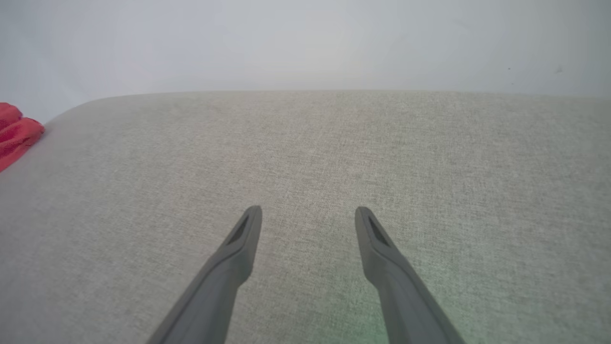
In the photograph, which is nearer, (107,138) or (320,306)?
(320,306)

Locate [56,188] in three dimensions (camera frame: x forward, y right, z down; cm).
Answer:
(23.2, -25.4, 1.8)

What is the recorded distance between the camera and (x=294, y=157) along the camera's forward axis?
7.41 inches

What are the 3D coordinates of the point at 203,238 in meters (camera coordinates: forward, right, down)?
(0.151, -0.065, 0.043)

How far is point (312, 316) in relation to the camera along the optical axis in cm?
11.1

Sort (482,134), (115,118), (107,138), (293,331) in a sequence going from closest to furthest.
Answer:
1. (293,331)
2. (482,134)
3. (107,138)
4. (115,118)

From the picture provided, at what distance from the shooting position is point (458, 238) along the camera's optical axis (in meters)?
0.123

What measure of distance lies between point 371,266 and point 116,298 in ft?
0.492

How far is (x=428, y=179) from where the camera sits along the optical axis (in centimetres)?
15.2

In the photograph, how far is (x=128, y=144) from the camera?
26.3 centimetres

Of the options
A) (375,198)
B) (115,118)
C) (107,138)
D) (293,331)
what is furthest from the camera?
(115,118)

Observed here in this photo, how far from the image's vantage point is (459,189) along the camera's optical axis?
14.3 centimetres

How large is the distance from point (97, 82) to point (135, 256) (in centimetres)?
78.2

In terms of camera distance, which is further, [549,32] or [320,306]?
[549,32]

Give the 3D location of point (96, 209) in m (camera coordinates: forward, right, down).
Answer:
(0.192, -0.173, 0.032)

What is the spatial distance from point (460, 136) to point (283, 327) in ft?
0.567

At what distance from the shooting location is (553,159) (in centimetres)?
14.7

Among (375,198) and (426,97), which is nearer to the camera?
(375,198)

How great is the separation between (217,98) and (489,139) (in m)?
0.306

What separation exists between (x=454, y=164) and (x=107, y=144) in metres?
0.356

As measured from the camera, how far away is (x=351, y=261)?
124 mm

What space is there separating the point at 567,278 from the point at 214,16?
0.540m

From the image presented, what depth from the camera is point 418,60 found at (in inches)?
14.61
